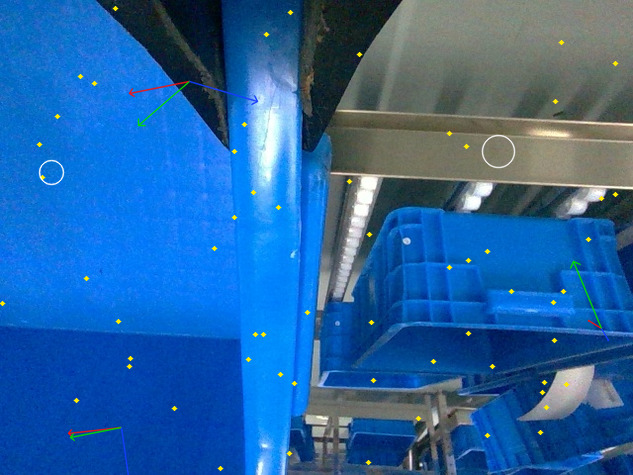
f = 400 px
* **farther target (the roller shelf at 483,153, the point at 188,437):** The roller shelf at 483,153
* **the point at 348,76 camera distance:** 7.1 cm
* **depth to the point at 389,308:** 49.9 cm
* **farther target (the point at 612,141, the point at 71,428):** The point at 612,141
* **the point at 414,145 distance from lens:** 47.2 cm
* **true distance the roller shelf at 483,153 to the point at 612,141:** 16.5 cm
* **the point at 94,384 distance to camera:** 27.1 cm
